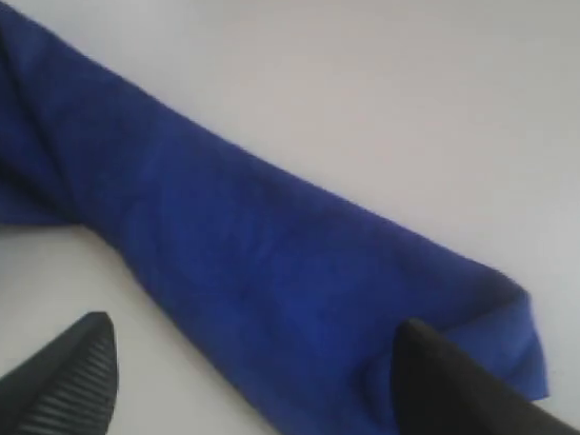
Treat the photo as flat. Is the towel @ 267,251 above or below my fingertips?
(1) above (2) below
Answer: 1
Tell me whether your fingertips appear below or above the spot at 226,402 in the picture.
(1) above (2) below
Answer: 1
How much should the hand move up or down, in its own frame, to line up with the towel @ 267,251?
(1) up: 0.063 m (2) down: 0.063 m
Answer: 2
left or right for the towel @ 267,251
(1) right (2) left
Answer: 1
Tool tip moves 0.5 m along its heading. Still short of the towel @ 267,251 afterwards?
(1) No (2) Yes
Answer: 1
